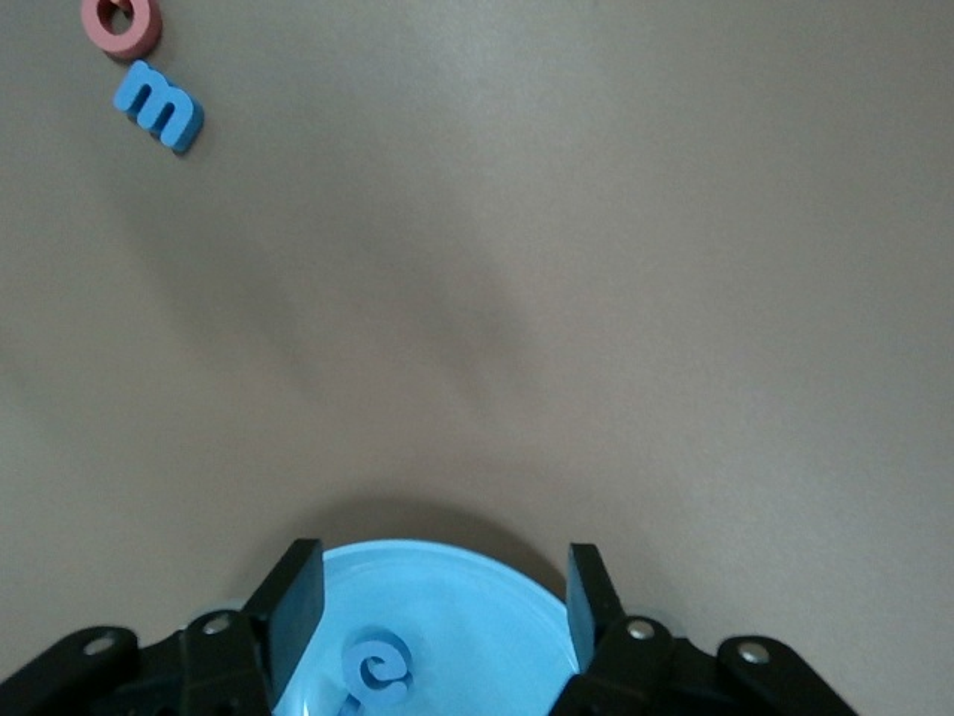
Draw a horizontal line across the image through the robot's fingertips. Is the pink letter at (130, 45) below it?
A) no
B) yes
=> A) no
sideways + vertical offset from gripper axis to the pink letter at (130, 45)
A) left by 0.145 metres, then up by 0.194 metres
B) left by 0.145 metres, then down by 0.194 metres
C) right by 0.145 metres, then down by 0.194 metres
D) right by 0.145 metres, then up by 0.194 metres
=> A) left by 0.145 metres, then up by 0.194 metres
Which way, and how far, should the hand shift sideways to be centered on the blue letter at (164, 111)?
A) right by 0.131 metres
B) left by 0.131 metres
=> B) left by 0.131 metres
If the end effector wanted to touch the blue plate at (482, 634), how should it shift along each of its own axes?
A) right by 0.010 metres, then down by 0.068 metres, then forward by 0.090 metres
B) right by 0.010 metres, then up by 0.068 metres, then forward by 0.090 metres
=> A) right by 0.010 metres, then down by 0.068 metres, then forward by 0.090 metres
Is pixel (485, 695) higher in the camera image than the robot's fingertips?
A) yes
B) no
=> B) no
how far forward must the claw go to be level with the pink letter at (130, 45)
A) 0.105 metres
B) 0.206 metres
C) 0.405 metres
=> A) 0.105 metres
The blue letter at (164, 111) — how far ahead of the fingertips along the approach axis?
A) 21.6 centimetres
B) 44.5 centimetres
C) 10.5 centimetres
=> C) 10.5 centimetres
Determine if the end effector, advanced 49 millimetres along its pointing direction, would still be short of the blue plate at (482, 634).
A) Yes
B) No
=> A) Yes
